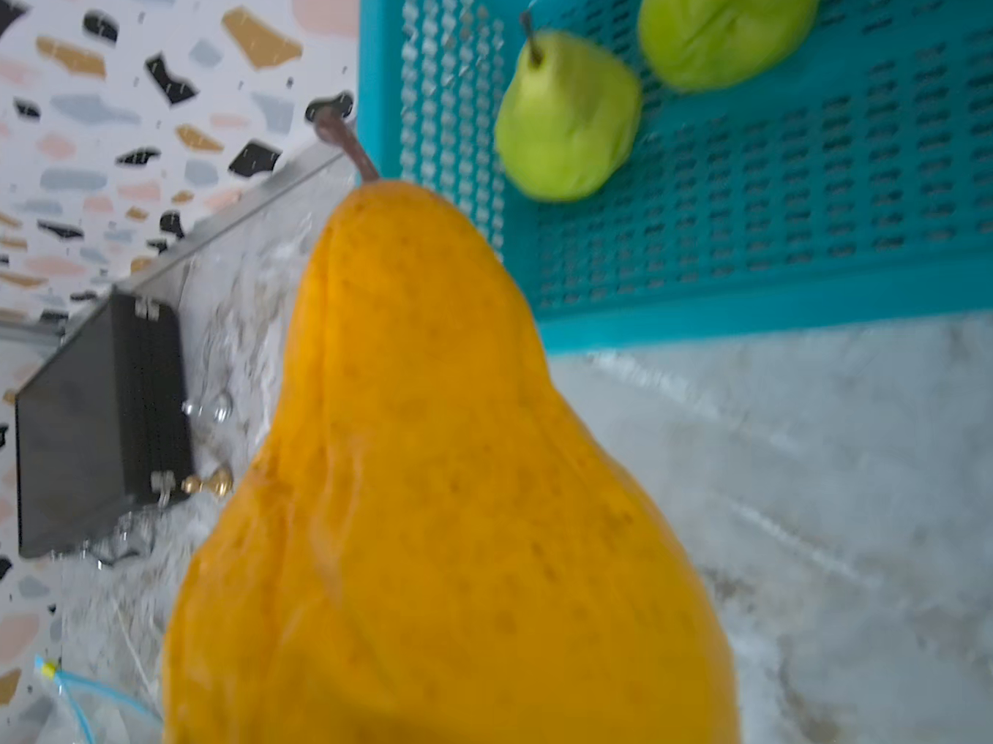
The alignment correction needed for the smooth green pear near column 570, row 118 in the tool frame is 5.8 cm right and 10.0 cm up.
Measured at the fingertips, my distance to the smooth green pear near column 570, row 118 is 22.6 cm.
